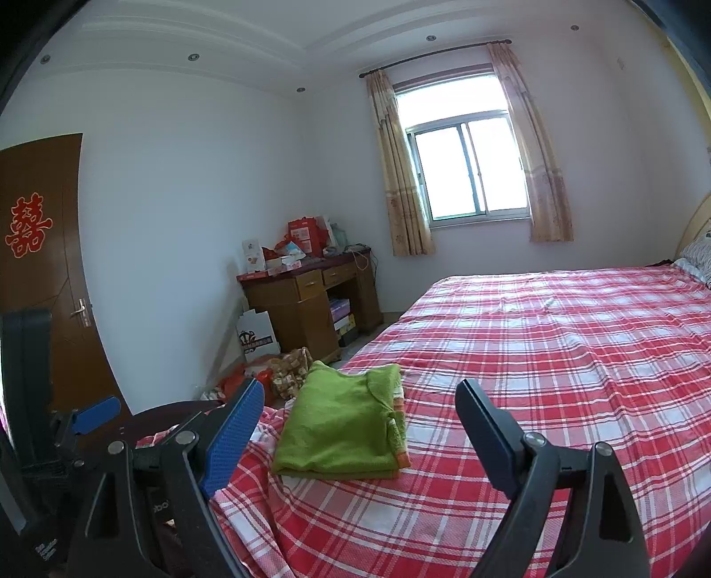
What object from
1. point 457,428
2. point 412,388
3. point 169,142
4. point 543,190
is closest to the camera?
point 457,428

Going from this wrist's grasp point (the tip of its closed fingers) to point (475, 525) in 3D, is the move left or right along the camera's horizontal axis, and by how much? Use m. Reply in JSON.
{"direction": "right", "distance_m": 0.132}

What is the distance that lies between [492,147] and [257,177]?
2.132 m

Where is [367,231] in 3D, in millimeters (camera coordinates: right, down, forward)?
(93, -740, 2646)

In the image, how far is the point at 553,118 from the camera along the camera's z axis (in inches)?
56.56

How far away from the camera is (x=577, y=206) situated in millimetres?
1595

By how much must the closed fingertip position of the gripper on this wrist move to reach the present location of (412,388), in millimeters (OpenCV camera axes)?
(109, 130, 400)

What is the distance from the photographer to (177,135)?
4.708 ft

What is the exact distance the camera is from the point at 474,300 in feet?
3.449

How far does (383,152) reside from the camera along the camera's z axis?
2.245 meters

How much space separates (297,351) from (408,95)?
258.8cm

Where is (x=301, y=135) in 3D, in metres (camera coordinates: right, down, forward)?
(-0.649, -1.949, 2.637)

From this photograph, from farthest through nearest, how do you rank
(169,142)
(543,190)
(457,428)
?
1. (543,190)
2. (169,142)
3. (457,428)

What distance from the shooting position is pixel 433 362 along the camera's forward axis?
617 millimetres

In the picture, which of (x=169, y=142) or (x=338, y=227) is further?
(x=338, y=227)

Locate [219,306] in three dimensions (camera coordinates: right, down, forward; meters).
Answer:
(-1.027, 0.003, 1.847)

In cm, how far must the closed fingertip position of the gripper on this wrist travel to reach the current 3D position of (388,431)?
28.7

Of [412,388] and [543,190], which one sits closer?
[412,388]

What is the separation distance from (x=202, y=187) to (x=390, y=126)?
1731mm

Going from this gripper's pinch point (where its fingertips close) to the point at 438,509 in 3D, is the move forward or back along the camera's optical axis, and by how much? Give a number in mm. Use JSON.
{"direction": "forward", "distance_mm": 123}

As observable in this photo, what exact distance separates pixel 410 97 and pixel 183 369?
10.126 feet

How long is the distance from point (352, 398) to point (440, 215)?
2.269 meters

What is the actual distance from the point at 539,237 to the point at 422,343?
1.822 meters

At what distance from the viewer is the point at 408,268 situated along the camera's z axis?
2.556 m

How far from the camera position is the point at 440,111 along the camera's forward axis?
6.623 ft

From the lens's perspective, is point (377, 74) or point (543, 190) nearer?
point (543, 190)

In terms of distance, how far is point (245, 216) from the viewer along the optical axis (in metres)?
2.061
